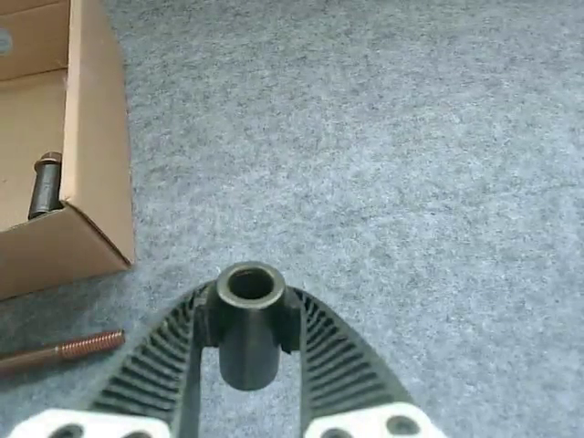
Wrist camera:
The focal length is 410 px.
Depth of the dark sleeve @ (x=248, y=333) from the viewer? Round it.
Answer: around 0.11 m
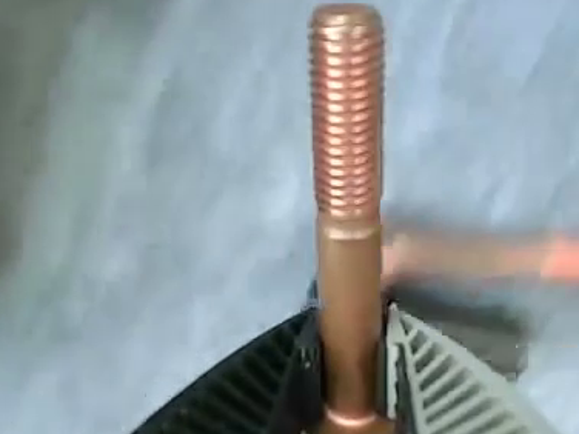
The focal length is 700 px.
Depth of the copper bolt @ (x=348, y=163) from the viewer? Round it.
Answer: around 0.10 m
